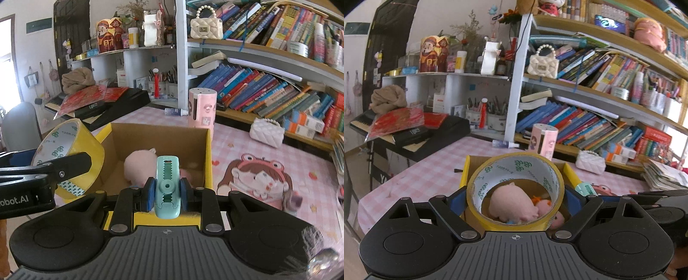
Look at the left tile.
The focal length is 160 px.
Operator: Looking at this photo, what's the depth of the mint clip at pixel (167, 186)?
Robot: 12.3 cm
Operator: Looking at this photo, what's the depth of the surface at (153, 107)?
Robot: 79.9 cm
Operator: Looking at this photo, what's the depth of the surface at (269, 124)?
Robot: 47.8 cm
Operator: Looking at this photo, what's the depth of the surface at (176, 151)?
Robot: 37.5 cm
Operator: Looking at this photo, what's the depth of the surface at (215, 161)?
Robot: 42.2 cm
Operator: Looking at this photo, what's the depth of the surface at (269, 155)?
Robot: 42.6 cm
